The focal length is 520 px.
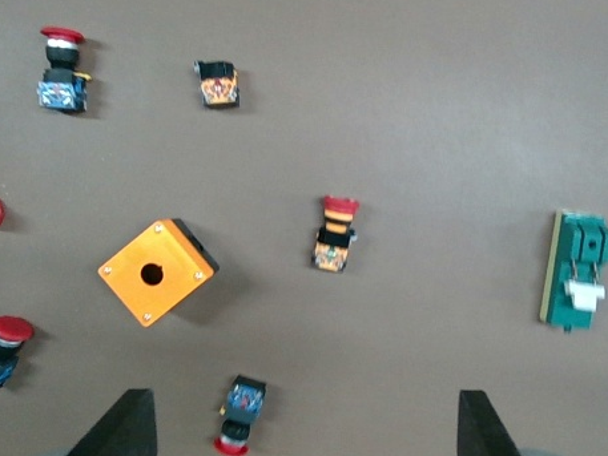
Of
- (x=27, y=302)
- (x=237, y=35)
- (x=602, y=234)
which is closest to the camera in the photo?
(x=602, y=234)

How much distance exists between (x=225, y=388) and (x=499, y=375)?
29.8 cm

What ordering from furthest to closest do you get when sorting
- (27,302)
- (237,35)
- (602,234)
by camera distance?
(27,302) > (237,35) > (602,234)

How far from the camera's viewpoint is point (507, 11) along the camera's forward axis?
1.689 ft

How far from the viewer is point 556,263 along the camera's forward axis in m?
0.515

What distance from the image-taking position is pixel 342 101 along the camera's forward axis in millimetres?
533

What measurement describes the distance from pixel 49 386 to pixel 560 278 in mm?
553

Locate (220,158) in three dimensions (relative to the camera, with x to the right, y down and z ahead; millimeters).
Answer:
(-86, -72, 546)

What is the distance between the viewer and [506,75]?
520 millimetres

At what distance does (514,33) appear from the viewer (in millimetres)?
516

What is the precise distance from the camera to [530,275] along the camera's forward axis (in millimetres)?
533

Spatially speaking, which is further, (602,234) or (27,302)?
(27,302)

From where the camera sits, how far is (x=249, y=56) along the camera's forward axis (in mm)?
536

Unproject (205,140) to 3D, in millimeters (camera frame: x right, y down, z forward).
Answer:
(-101, -91, 545)

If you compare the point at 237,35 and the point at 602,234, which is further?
the point at 237,35

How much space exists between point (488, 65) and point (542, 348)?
309 mm

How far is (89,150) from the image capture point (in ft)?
1.819

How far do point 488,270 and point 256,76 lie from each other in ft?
1.044

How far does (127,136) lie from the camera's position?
551 millimetres

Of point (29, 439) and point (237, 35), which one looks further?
point (29, 439)

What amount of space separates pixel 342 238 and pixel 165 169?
7.81 inches

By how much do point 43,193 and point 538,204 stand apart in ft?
1.707

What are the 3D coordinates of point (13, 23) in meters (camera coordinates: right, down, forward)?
(-0.294, -0.208, 0.550)
